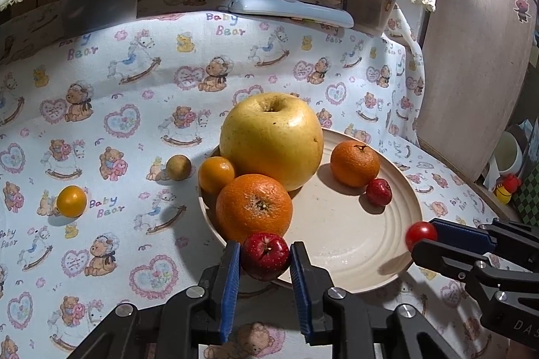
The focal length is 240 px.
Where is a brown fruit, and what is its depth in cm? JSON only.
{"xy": [178, 167], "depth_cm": 20.3}
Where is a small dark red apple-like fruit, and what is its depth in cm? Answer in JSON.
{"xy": [266, 256], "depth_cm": 11.1}
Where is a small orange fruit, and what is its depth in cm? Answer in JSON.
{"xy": [216, 174], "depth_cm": 16.0}
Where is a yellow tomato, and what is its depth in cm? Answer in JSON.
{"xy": [71, 201], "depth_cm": 15.2}
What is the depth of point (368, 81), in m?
0.301
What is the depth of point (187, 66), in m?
0.185
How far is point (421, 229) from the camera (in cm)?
13.2
